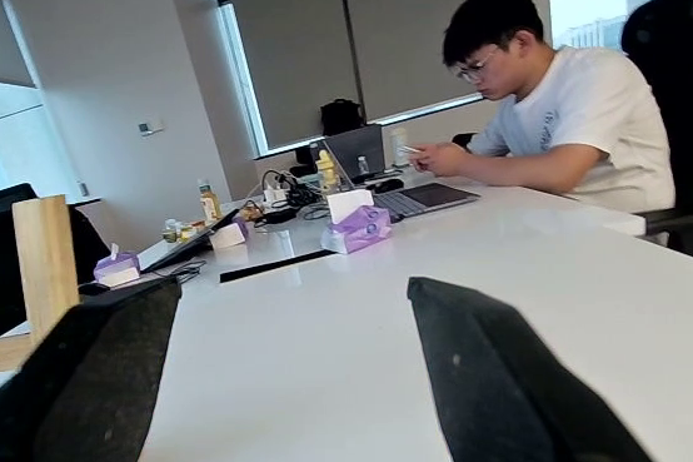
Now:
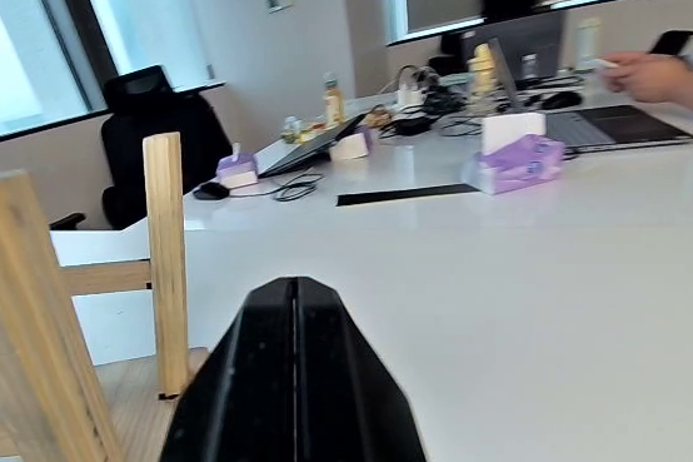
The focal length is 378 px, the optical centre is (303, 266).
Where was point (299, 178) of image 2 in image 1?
[183, 267]
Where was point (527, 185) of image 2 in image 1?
[370, 244]
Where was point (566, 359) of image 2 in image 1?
[408, 352]
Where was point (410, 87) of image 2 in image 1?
[275, 187]
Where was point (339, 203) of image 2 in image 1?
[222, 280]
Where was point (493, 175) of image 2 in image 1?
[343, 239]
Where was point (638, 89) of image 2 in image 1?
[435, 167]
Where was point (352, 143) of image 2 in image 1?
[229, 232]
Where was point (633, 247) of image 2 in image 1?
[445, 270]
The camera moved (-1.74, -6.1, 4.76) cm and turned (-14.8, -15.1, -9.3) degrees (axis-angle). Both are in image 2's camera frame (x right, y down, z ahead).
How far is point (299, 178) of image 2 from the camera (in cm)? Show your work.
Same point in image 1: (183, 267)
Lens distortion: small
With the camera's turn undone = (183, 267) rotated by (14.8, 15.1, 9.3) degrees = (293, 158)
Shift in y = 158 − 178 = -20 px
Pixels from centre = 158 − 266 = -108 px
Depth = (focal length × move down − pixels from centre × move ahead) ÷ shift = (378 × (-6.1) − (-108) × 4.76) ÷ (-20) = (-2305.8 − (-514.08)) ÷ (-20) = -1791.72 ÷ (-20) = 89.6 cm
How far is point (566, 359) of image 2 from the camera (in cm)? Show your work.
Same point in image 1: (408, 352)
Lens distortion: small
With the camera's turn undone = (408, 352) rotated by (14.8, 15.1, 9.3) degrees = (512, 282)
Shift in y = 282 − 359 = -77 px
Pixels from centre = 282 − 266 = 16 px
Depth = (focal length × move down − pixels from centre × move ahead) ÷ shift = (378 × (-6.1) − 16 × 4.76) ÷ (-77) = (-2305.8 − 76.16) ÷ (-77) = -2381.96 ÷ (-77) = 30.9 cm
